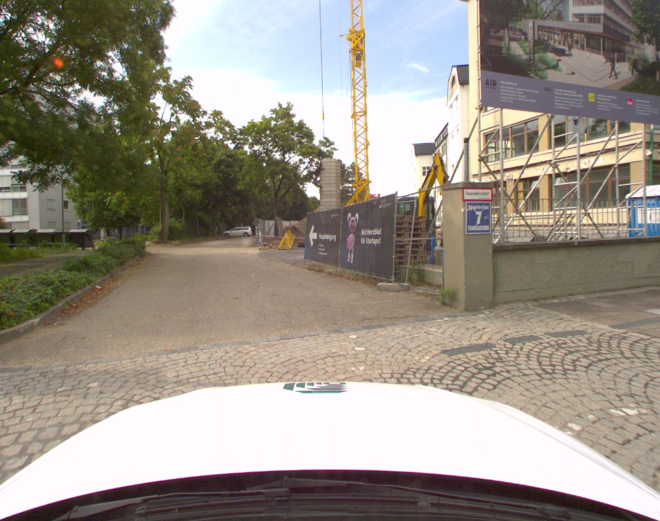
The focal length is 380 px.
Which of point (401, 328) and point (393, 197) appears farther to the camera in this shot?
point (393, 197)

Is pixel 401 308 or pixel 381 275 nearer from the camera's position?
pixel 401 308

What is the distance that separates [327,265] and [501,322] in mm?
9332

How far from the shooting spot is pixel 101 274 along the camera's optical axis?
9.63 metres

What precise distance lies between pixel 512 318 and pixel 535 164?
26.6 m

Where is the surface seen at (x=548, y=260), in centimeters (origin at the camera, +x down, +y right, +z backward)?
(-2, 377, -695)

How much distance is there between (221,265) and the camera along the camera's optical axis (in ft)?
49.5

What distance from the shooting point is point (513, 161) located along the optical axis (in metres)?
29.8

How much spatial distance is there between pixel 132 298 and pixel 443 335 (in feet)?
22.2

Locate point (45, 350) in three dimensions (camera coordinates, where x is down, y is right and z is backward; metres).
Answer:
(1.08, -3.48, -4.58)

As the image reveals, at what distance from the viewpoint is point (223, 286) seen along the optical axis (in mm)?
9555

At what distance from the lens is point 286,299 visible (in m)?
7.74

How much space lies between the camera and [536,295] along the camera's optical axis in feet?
22.6

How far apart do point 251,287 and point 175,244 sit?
74.8 feet

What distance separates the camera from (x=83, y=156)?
33.9ft

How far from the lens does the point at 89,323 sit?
5.83 m

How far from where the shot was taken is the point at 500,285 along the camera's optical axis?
653 cm

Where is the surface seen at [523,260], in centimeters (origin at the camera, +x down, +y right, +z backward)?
(-2, 324, -671)

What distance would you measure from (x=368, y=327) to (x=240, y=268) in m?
9.36

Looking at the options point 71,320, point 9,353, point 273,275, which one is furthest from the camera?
point 273,275

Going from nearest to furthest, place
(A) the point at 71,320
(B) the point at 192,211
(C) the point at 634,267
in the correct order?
(A) the point at 71,320
(C) the point at 634,267
(B) the point at 192,211

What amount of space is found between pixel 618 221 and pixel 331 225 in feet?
23.8

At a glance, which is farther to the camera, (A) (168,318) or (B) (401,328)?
(A) (168,318)
